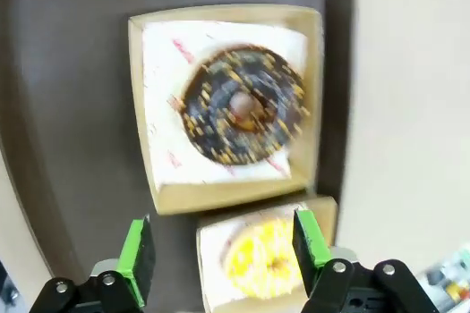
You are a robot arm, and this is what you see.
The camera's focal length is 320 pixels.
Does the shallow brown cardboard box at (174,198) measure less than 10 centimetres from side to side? No.
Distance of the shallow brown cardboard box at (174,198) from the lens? Roughly 25.4 centimetres.
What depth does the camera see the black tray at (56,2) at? It's about 20.4 centimetres away.
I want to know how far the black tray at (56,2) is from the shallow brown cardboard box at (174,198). It's about 17.8 centimetres.
